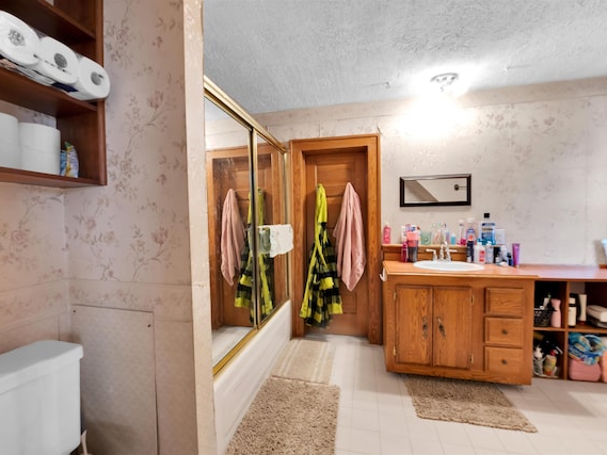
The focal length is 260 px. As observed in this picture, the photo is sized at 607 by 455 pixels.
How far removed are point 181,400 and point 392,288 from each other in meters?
1.47

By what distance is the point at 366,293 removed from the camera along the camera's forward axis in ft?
8.43

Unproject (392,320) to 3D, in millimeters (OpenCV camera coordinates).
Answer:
(647, 678, 1892)

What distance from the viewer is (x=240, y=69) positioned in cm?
179

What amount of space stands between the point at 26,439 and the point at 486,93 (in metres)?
3.24

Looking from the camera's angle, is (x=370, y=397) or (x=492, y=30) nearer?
(x=492, y=30)

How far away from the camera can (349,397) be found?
173 centimetres

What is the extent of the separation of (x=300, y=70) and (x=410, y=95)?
104cm

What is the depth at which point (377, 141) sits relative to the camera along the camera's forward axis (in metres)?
2.38

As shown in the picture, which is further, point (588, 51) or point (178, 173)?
point (588, 51)

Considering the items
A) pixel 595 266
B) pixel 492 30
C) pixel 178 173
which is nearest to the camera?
pixel 178 173

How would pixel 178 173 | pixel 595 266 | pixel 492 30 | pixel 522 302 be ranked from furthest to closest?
pixel 595 266
pixel 522 302
pixel 492 30
pixel 178 173

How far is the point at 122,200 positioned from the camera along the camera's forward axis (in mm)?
925

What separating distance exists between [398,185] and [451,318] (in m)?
1.18

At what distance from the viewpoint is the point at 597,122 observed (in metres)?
2.05

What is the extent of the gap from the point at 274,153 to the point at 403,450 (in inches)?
89.7

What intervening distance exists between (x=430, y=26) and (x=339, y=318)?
7.82 ft

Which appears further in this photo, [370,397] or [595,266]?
[595,266]

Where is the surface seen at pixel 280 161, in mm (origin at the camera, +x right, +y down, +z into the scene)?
(-227, -643, 2518)

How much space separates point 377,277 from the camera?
95.7 inches

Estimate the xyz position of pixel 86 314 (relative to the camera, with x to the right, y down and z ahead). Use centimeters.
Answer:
(-82, 33, 98)

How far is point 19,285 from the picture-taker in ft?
2.83

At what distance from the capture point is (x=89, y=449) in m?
1.00
